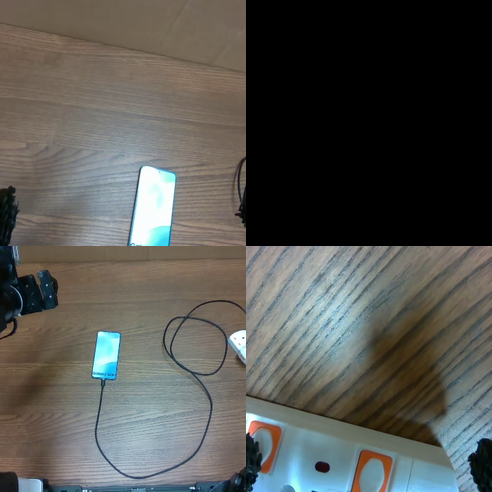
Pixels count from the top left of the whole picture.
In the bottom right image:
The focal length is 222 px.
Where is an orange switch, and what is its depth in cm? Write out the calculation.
Location: (372, 468)
Endpoints: (356, 470), (389, 478)
Size in the image = √((389 - 356)² + (478 - 470)²) = 34 px
Actual size ≈ 1.5 cm
Depth = focal length · actual size / size in the image = 222 · 1.5 / 34 = 9.8 cm
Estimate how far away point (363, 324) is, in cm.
11.0
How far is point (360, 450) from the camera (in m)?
0.102
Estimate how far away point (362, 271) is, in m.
0.106
